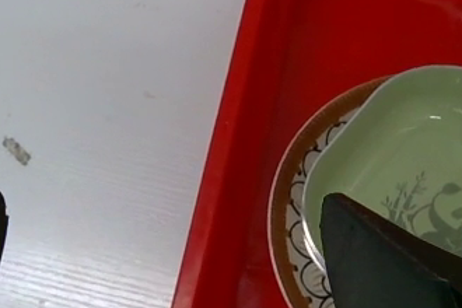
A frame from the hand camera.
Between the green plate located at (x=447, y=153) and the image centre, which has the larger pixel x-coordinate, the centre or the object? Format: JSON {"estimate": "the object"}
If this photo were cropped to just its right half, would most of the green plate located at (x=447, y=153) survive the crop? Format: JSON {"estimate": "yes"}
